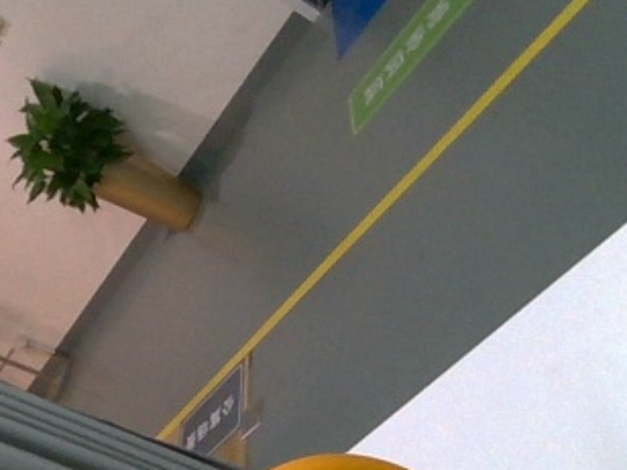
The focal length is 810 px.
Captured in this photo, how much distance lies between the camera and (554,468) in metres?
0.471

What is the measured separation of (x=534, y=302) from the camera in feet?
1.814

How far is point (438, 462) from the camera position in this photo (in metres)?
0.555

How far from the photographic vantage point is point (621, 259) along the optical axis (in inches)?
19.97

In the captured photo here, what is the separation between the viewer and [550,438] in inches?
19.10

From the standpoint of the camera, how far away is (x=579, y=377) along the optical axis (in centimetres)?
49.1

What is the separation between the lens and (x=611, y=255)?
0.517 m
